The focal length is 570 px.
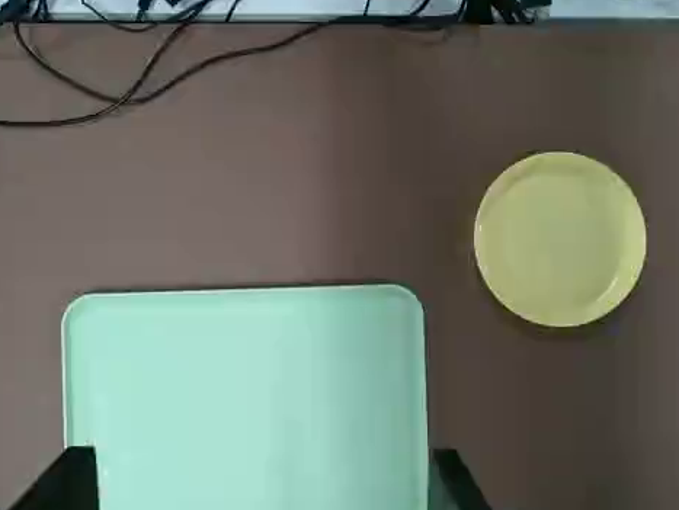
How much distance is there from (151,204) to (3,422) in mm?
280

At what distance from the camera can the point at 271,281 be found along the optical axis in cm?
60.1

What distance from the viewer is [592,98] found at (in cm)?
64.8

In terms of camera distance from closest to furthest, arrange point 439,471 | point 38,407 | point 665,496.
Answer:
point 439,471 → point 38,407 → point 665,496

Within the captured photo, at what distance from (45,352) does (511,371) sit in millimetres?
498

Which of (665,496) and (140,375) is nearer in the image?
(140,375)

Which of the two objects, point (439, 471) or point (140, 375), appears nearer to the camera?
point (439, 471)

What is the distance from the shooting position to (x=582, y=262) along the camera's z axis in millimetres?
632

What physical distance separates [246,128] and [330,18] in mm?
156

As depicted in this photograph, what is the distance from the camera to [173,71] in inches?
23.90

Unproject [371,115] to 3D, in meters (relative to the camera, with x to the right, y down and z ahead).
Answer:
(0.034, -0.152, 0.624)

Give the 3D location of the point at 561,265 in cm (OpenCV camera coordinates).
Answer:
(24.0, 1.1, 63.0)

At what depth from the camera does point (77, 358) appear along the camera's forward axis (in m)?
0.57

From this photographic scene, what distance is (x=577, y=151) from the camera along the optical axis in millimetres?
643

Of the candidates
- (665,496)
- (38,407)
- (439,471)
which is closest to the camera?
(439,471)

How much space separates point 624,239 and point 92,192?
57.7 cm

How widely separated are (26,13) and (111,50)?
0.336ft

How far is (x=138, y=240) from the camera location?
0.59 metres

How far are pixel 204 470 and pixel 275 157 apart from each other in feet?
1.12

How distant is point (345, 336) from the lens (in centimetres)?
60.4

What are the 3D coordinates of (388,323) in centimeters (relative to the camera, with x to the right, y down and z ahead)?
(5.2, 7.3, 60.9)

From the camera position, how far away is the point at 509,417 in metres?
0.61

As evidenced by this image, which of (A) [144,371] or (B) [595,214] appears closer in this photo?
(A) [144,371]
